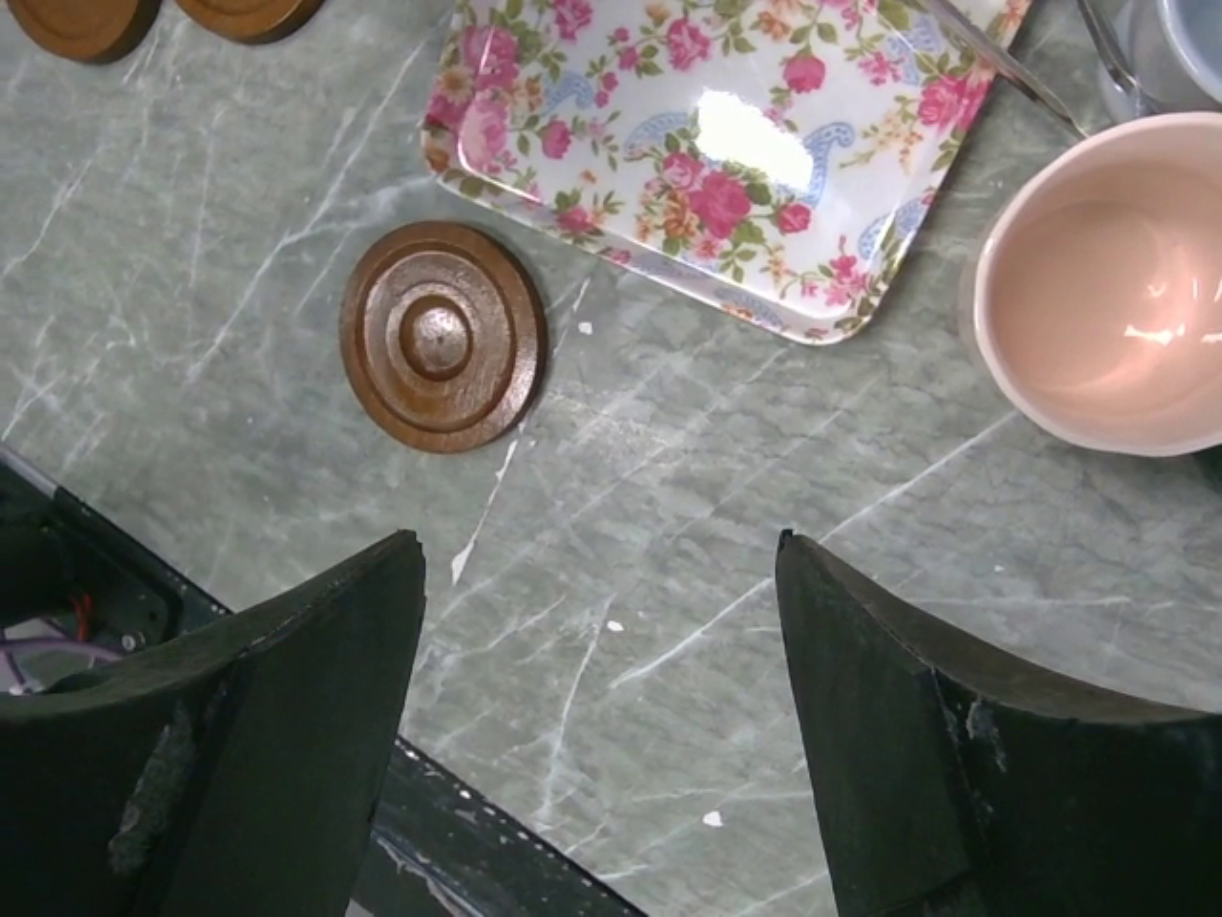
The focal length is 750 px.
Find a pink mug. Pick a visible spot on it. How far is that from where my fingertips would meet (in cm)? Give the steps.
Where the fingertips would meet: pixel (598, 548), depth ≈ 14.9 cm
Pink mug: pixel (1093, 281), depth ≈ 26.9 cm
Forward = object depth − fingertip depth = 26.9 − 14.9 = 12.0 cm
Right of the fingertips ≈ 17.5 cm
Down from the fingertips ≈ -8.1 cm
Distance = √(forward² + right² + down²) = √(12.0² + 17.5² + (-8.1)²) = 22.7 cm
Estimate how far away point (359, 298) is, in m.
0.369
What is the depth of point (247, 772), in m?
0.081
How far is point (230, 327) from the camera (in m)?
0.409
